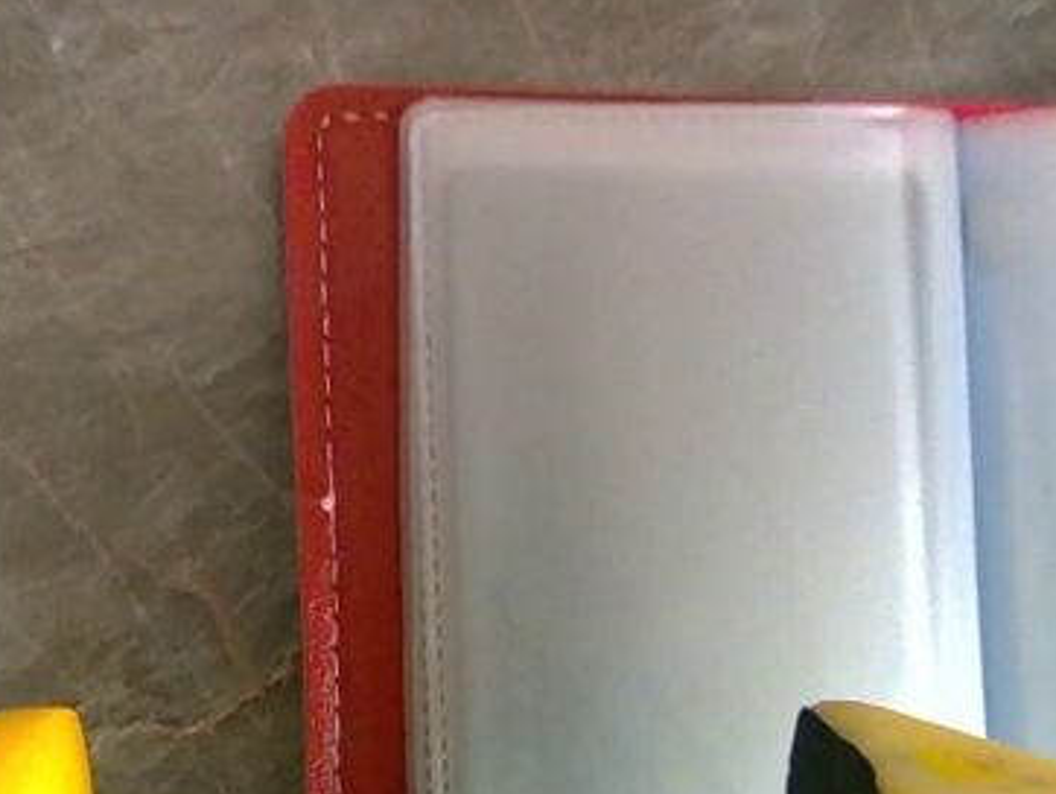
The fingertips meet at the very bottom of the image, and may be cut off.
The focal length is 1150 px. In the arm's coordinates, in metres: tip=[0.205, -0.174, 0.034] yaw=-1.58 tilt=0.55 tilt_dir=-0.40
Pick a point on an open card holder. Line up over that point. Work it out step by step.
Open card holder: at (319, 515)
Going straight down, the gripper lands at: (392, 718)
Offset right in the image ≈ -0.006 m
Offset up in the image ≈ 0.019 m
Image right, in the arm's axes = (cos(yaw), sin(yaw)) = (cos(-1.58), sin(-1.58)) = (-0.009, -1.000)
Image up, in the arm's axes = (-sin(yaw), cos(yaw)) = (1.000, -0.009)
Move = offset right * image right + offset up * image up = -0.006 * (-0.009, -1.000) + 0.019 * (1.000, -0.009) = (0.019, 0.006) m
New position = tip + move = (0.205, -0.174) + (0.019, 0.006) = (0.224, -0.168) m
Distance to move = sqrt(0.019^2 + 0.006^2) = 0.01992 m
Already lined up (within 0.02 m)? 0.01992 < 0.02, so yes
